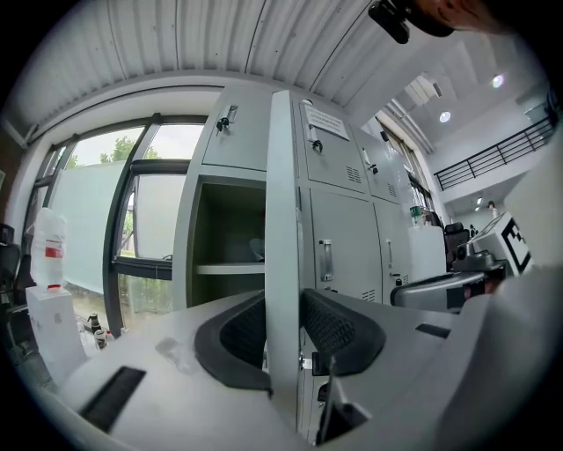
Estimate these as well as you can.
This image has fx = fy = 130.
the spot at x=211, y=173 depth (m):
0.283
the spot at x=245, y=124 camera depth (m):
0.346
measured distance the spot at x=329, y=130 to the spot at x=180, y=159 (m):
1.146
viewer distance to the spot at x=405, y=203 (m):
0.596
